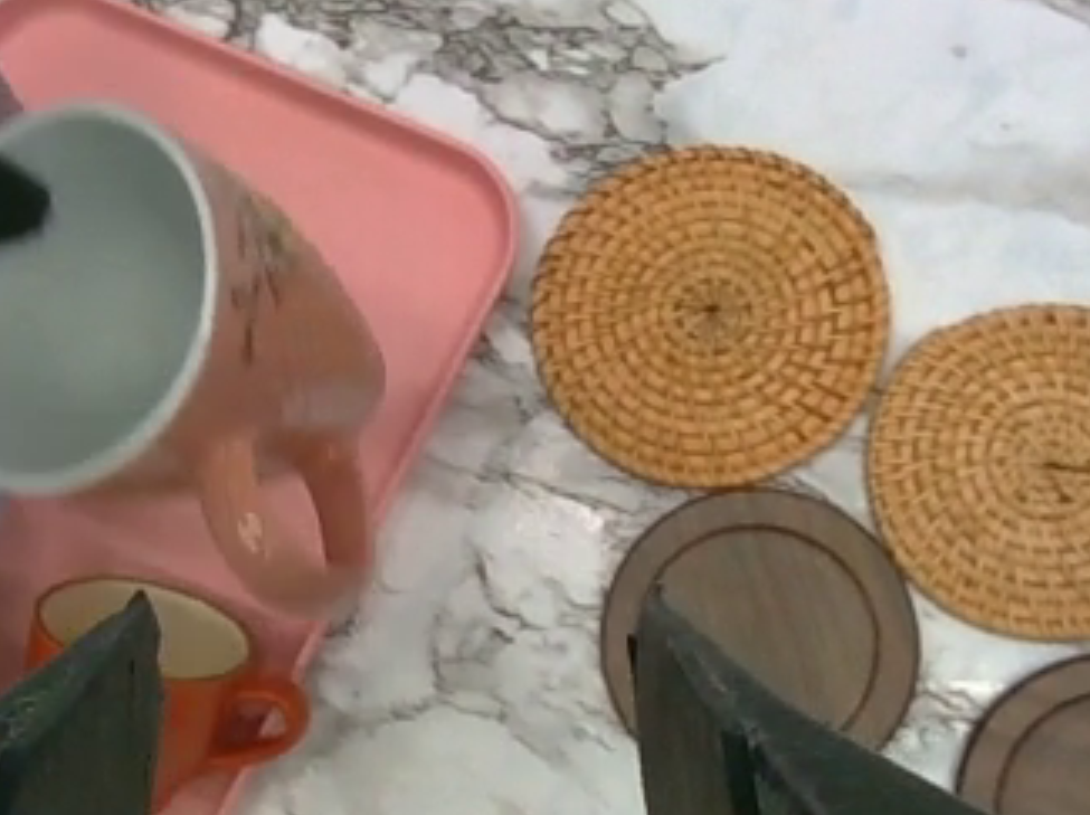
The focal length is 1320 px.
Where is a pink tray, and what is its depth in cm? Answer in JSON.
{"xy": [414, 216], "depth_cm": 42.8}
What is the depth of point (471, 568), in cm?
40.8
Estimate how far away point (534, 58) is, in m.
0.432
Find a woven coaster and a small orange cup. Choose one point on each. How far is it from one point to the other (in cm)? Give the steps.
Woven coaster: at (712, 290), depth ~ 40.1 cm
Small orange cup: at (219, 685), depth ~ 36.8 cm
Offset in the image plane ~ 18.4 cm
Depth offset = 40.1 - 36.8 = 3.3 cm
Straight-line distance = sqrt(offset in the image plane**2 + depth offset**2) = sqrt(18.4**2 + 3.3**2) = 18.7 cm
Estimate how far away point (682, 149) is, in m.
0.411
